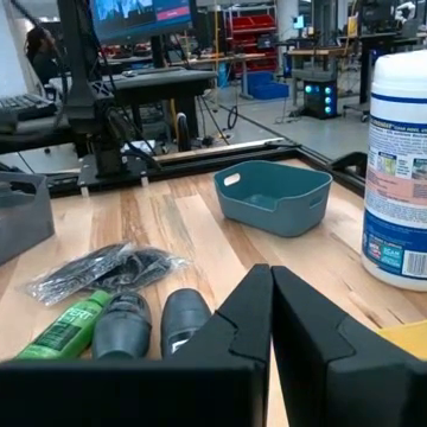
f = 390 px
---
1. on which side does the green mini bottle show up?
Left.
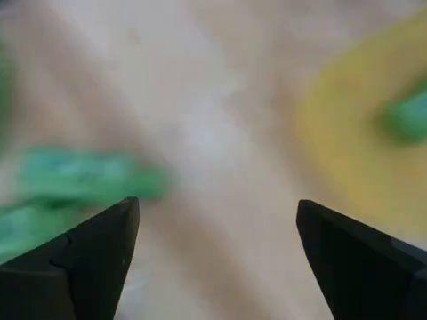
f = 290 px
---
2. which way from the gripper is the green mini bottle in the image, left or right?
Right.
